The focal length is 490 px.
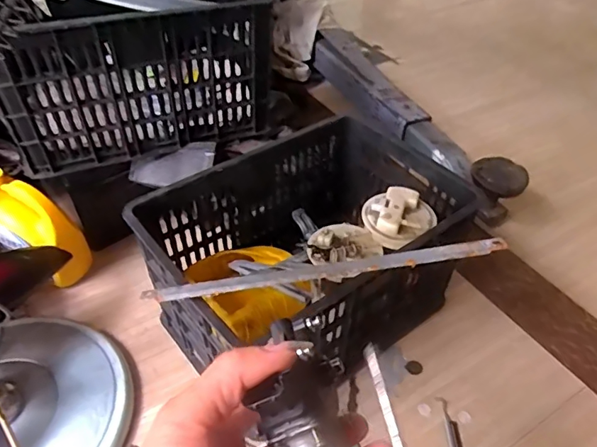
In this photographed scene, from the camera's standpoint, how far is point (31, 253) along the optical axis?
0.840m

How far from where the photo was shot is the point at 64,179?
0.938m

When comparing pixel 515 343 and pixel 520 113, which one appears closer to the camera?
pixel 515 343

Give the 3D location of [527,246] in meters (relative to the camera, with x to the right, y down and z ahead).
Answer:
(0.532, 0.054, 1.130)

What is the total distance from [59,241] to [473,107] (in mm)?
1249

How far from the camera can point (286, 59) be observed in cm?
164.0

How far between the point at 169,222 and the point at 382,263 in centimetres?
38.8

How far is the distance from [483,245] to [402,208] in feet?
0.642

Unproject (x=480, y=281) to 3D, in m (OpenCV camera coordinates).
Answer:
(0.394, 0.126, 1.049)

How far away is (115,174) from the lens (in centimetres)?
97.2

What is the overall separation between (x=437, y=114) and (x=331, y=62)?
1.212 feet

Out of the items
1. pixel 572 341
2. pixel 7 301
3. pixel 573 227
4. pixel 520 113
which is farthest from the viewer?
pixel 520 113

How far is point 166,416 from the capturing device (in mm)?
208

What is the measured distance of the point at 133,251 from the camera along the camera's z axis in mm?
1065

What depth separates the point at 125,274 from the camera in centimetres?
101.4

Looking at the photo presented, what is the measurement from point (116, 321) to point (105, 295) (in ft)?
0.185

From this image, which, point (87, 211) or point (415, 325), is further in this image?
point (87, 211)

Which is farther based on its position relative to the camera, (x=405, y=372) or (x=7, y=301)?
(x=405, y=372)

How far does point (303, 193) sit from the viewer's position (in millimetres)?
1047

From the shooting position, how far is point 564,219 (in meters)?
1.160

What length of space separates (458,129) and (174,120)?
894 millimetres

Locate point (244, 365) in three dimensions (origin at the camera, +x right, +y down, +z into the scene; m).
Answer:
(-0.024, 0.063, 0.215)

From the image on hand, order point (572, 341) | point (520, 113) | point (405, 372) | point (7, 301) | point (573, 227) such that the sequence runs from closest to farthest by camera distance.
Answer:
point (7, 301), point (405, 372), point (572, 341), point (573, 227), point (520, 113)
